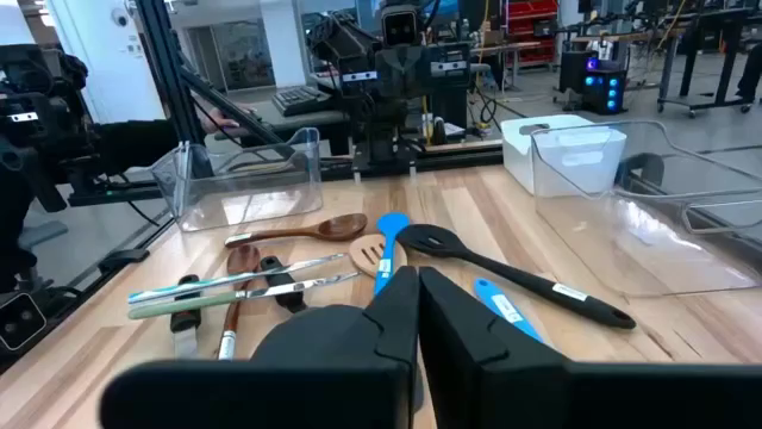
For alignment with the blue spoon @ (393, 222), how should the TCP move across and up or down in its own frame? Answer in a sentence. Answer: It's 0.005 m to the right and 0.140 m down in the gripper's frame.
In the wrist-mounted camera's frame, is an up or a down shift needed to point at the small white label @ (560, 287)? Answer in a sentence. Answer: Move down in the image.
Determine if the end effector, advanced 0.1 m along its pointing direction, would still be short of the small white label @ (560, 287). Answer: Yep
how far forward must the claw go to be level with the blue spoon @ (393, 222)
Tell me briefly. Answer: Roughly 0.402 m ahead of the tips.
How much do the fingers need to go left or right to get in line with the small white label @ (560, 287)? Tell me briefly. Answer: Close to 0.156 m to the right.
